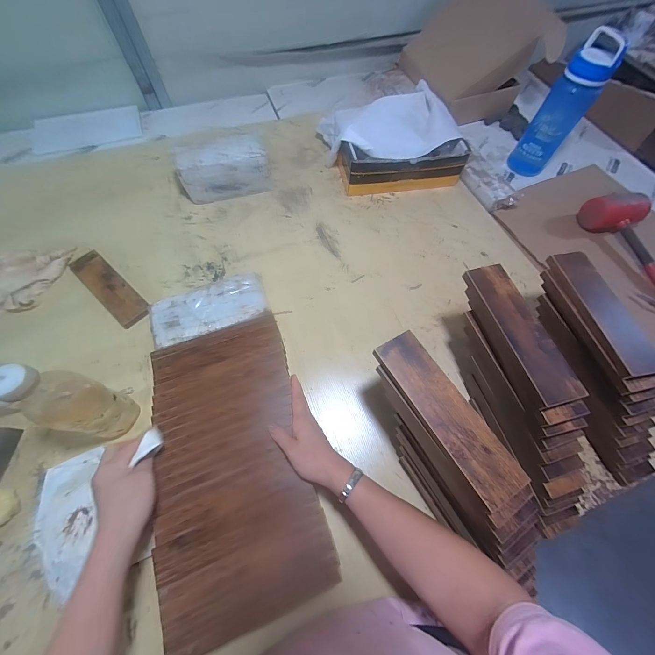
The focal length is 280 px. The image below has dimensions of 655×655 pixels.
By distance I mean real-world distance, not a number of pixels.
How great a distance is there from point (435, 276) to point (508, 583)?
20.66 inches

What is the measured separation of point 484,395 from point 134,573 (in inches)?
23.07

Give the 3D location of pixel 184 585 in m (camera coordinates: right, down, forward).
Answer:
(-0.175, 0.315, 0.346)

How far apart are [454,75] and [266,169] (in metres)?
0.777

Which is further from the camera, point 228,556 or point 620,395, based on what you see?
point 620,395

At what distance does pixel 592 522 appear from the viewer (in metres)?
1.194

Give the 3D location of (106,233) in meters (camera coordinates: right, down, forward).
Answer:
(-0.511, -0.217, 0.655)

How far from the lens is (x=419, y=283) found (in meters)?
0.626

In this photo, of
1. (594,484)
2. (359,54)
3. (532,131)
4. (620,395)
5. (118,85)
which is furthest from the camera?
(359,54)

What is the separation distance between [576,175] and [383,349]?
952mm

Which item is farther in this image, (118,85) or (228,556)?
(118,85)

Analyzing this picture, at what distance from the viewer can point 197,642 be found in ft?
1.067

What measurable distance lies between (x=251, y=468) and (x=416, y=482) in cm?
25.0

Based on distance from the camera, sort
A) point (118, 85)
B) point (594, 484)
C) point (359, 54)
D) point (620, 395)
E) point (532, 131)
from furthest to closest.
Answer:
point (359, 54) > point (118, 85) > point (532, 131) > point (594, 484) > point (620, 395)

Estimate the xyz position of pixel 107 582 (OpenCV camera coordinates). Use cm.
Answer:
(-21.7, 25.2, 27.9)

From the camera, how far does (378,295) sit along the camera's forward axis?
616mm

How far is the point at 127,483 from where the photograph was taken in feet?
1.099

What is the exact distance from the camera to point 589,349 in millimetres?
432

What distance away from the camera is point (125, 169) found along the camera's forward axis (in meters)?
0.753

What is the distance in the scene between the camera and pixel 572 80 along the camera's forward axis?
670mm

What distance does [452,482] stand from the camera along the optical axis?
35.4 cm

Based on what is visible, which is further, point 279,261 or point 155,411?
point 279,261

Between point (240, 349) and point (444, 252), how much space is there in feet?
1.720
